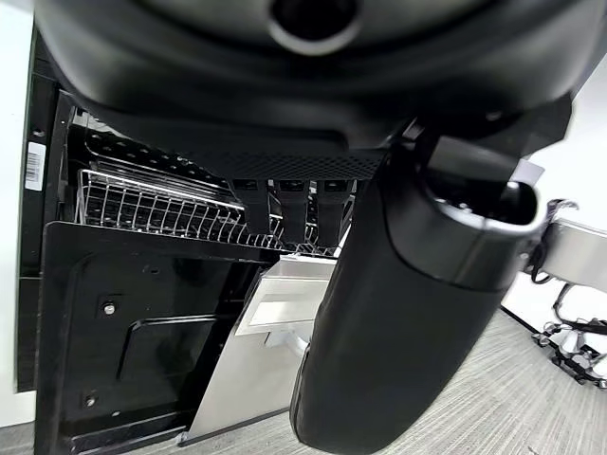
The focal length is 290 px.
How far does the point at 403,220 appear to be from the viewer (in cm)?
5.5

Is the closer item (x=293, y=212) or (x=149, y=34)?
(x=149, y=34)

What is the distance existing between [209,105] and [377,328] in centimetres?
5.7

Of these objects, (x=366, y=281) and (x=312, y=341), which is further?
(x=312, y=341)

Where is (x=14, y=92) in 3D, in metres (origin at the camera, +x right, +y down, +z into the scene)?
(-0.301, -0.145, 0.281)

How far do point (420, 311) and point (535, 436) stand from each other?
1.706 metres

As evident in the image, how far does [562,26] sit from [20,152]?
1.486 feet

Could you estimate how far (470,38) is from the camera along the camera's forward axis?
1.50 inches

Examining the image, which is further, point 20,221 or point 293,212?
point 20,221

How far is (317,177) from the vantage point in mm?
83

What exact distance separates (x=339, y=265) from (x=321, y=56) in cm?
4.6

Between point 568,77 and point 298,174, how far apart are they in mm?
59

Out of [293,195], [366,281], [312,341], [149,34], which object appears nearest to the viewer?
[149,34]

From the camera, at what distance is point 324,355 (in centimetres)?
7.7

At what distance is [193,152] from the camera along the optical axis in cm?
6.1

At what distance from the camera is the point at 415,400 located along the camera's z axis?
0.257 ft

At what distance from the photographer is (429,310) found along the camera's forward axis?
0.203ft

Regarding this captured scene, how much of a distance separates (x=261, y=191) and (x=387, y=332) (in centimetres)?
8.6

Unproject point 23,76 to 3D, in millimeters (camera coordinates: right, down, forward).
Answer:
(-290, -160, 278)

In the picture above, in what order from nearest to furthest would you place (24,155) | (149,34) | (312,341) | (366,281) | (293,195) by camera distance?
(149,34) → (366,281) → (312,341) → (293,195) → (24,155)

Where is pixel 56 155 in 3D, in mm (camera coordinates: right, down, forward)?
(-301, -95, 333)

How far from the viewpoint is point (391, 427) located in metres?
0.086

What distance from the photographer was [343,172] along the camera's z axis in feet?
0.253
